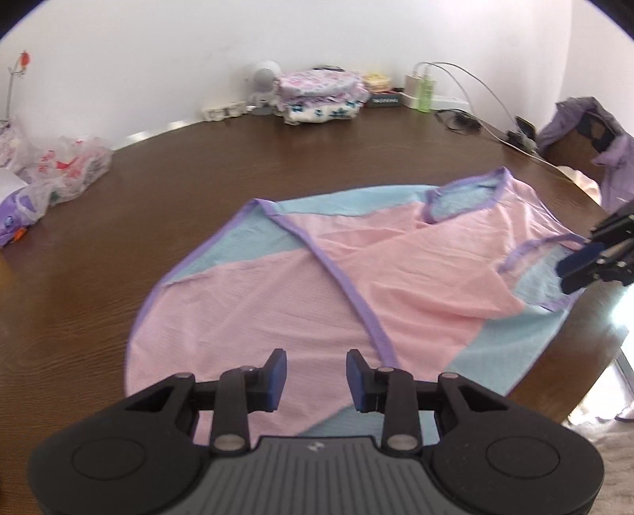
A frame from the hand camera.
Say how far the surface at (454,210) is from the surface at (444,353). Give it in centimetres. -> Roughly 20.3 centimeters.
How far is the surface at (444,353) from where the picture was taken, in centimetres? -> Roughly 20.9 centimeters.
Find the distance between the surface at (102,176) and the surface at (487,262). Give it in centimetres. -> Roughly 67.2 centimeters.
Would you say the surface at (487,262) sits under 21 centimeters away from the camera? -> No.
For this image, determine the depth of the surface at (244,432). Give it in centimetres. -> Roughly 6.4 centimeters.
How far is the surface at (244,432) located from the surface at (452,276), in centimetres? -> Roughly 24.7 centimeters.
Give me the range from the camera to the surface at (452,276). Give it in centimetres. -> Roughly 25.8 centimeters.
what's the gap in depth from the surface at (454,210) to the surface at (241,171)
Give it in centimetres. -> Roughly 7.0 centimeters.
